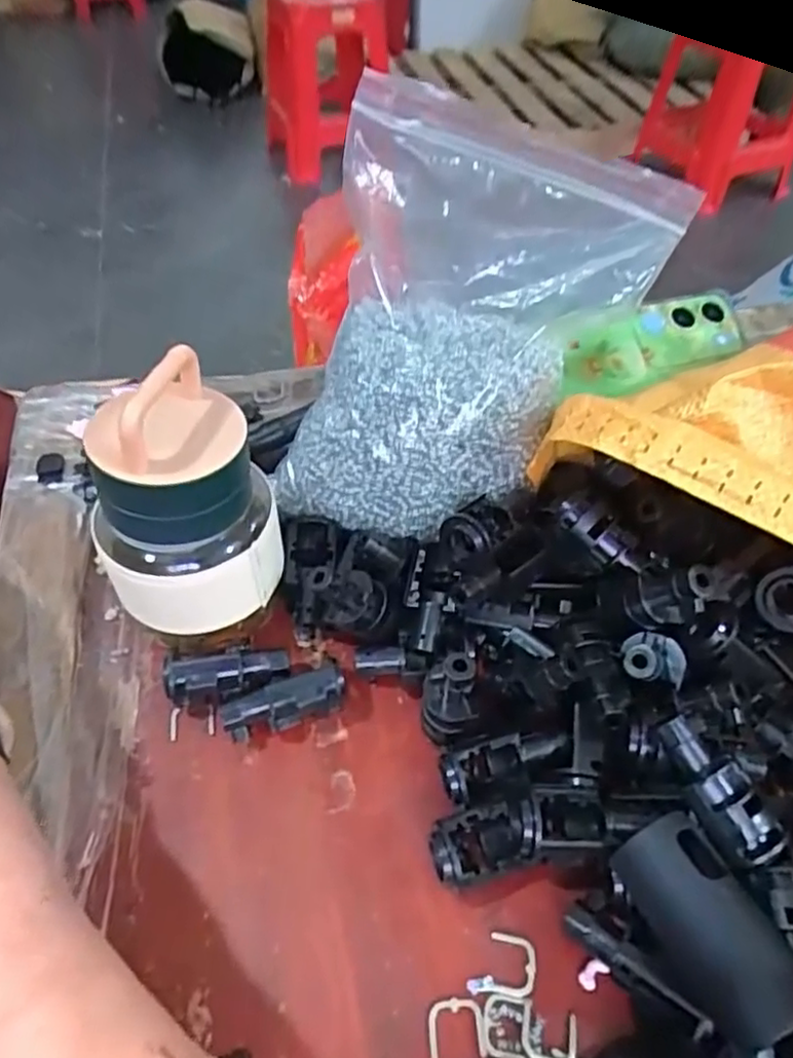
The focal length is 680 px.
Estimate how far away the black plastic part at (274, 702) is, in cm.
29.9
